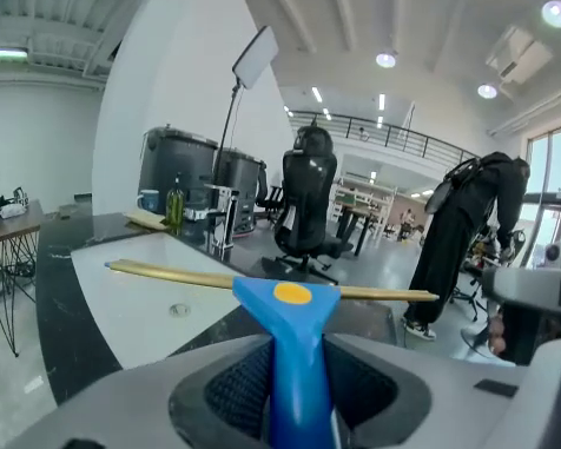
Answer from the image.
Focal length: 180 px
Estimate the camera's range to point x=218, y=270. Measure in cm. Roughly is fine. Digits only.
41
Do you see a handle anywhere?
yes
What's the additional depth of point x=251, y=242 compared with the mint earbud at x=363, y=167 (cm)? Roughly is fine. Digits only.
not in the image
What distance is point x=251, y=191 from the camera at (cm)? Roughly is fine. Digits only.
237
